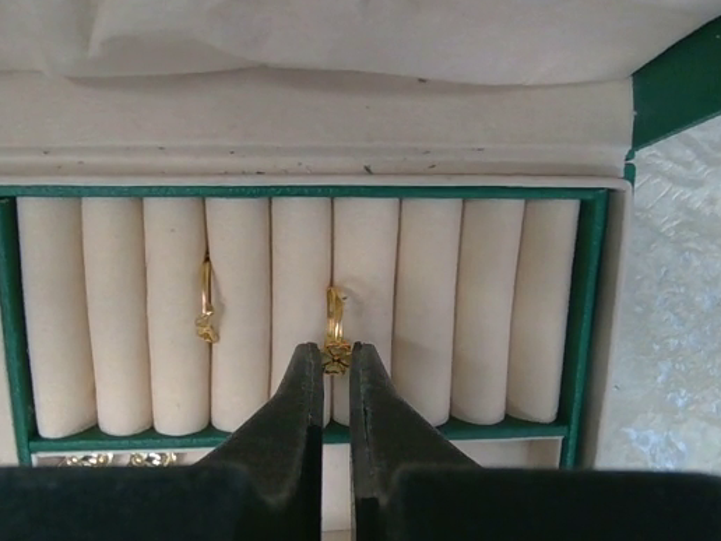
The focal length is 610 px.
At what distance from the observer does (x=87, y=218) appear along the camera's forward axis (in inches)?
5.69

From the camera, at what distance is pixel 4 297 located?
14.3cm

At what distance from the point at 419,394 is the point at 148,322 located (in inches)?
2.89

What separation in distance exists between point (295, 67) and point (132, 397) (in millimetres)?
92

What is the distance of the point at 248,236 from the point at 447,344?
0.194ft

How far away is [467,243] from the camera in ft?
0.516

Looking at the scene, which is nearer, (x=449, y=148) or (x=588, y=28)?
(x=588, y=28)

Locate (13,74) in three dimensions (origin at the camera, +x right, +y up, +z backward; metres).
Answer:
(-0.076, 0.043, -0.131)

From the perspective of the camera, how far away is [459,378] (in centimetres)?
16.5

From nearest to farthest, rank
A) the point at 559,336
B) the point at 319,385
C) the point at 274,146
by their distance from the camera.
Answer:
the point at 319,385
the point at 274,146
the point at 559,336

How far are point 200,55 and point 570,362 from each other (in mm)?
120

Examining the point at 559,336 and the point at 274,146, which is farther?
the point at 559,336

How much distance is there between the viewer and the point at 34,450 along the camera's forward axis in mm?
152

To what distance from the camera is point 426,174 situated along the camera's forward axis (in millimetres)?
148

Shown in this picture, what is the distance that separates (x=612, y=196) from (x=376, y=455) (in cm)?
10.6

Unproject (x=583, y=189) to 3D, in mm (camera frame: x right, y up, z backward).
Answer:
(55, 20, -154)

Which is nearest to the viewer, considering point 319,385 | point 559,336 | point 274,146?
point 319,385

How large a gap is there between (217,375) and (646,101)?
12.5 centimetres

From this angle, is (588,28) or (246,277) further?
(246,277)

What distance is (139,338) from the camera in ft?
0.500

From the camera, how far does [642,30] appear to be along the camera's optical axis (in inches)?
4.74

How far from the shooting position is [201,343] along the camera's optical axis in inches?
6.08

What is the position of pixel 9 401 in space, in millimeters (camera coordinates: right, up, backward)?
(-89, -33, -149)
